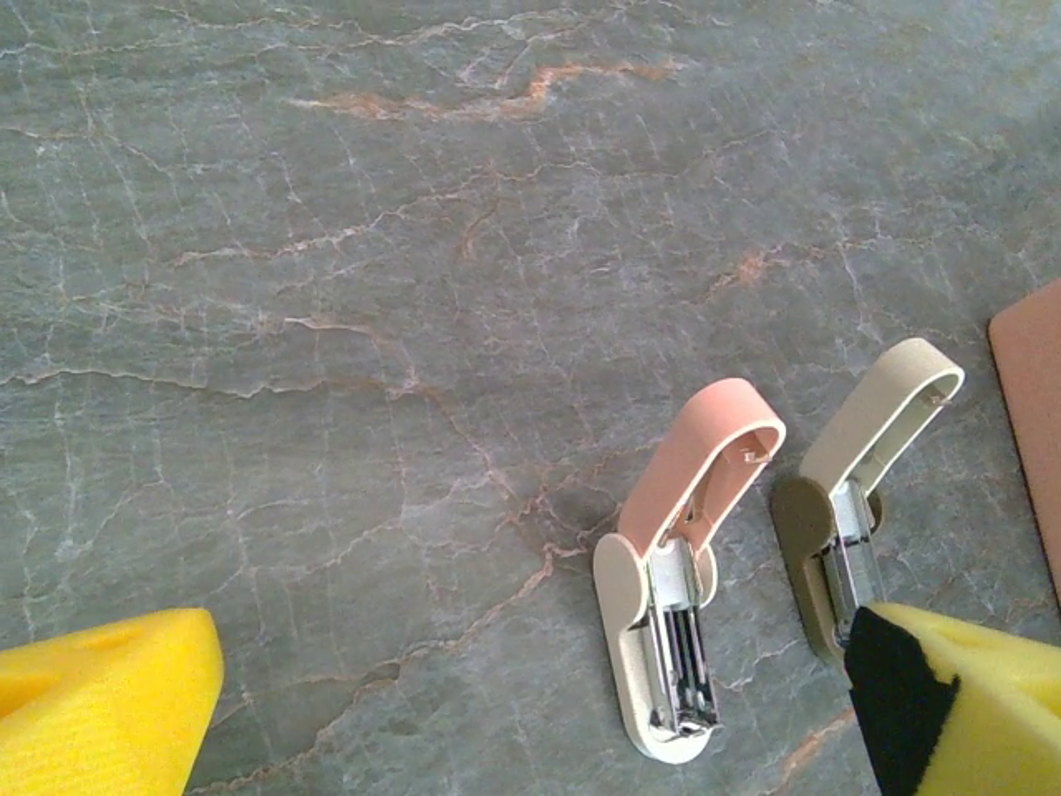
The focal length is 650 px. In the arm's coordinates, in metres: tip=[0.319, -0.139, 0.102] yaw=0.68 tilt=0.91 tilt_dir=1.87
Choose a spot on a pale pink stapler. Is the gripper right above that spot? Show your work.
Pale pink stapler: at (654, 567)
Going straight down, the gripper lands at: (387, 648)
Error right in the image ~ 0.070 m
Error up in the image ~ 0.021 m
Image right, in the arm's axes = (cos(yaw), sin(yaw)) = (cos(0.68), sin(0.68)) = (0.778, 0.629)
Image up, in the arm's axes = (-sin(yaw), cos(yaw)) = (-0.629, 0.778)
Move = error right * image right + error up * image up = 0.070 * (0.778, 0.629) + 0.021 * (-0.629, 0.778) = (0.041, 0.060) m
Target = tip + move = (0.319, -0.139) + (0.041, 0.060) = (0.360, -0.079) m
Distance to move = sqrt(0.041**2 + 0.060**2) = 0.073 m
Lined up (within 0.02 m)? 0.073 >= 0.02, so no
